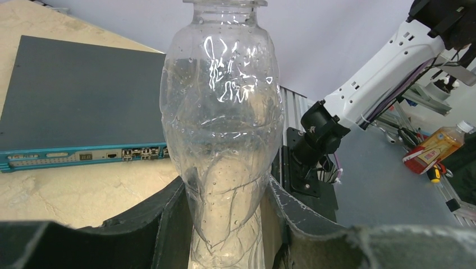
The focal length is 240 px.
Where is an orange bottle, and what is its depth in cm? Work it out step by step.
Location: (445, 141)
Edge pixels: (431, 135), (447, 156)
Apparent span = sqrt((447 - 431)^2 + (156 - 135)^2) = 26 px
Real span ≈ 7.0 cm
Depth = focal length * real span / apparent span = 240 * 7.0 / 26 = 64.6 cm
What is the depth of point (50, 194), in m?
0.332
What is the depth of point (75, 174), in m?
0.365
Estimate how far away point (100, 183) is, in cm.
36.9
